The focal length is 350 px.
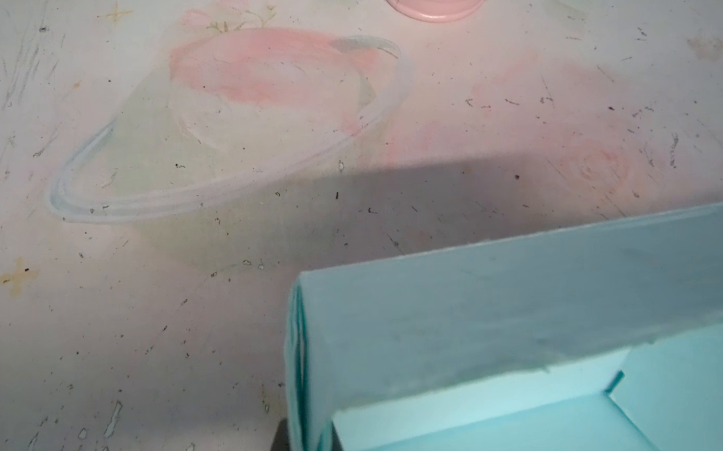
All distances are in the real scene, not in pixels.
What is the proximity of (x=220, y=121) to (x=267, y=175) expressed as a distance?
0.058 meters

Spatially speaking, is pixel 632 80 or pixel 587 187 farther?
pixel 632 80

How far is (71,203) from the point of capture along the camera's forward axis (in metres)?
0.211

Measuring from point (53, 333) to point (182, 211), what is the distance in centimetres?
10.0

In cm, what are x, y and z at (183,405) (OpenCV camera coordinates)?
(-9.7, 9.2, 17.8)

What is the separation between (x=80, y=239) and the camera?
0.665 feet

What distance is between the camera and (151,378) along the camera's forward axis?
0.180 metres

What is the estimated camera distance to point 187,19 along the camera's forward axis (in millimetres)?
285

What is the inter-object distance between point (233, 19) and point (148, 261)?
0.683 feet

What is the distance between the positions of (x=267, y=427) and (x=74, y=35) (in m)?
0.330

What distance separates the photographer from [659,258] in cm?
10.2

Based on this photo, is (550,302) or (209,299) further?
(209,299)

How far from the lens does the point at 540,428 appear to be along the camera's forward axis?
0.559 ft

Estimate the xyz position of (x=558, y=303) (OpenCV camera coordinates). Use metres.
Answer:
(0.042, 0.016, 0.085)

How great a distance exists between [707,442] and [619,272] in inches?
4.42

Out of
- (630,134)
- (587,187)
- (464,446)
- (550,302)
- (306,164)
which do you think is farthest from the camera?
(630,134)

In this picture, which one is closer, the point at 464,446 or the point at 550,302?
the point at 550,302

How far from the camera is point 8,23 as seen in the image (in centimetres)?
26.3

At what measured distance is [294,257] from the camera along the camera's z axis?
0.714 ft

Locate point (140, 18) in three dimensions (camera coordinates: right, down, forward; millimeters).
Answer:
(-194, -169, 281)

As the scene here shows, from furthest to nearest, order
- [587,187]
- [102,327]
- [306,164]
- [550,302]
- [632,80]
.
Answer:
[632,80], [587,187], [306,164], [102,327], [550,302]

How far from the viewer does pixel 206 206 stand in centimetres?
22.3

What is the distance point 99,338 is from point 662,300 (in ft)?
0.793
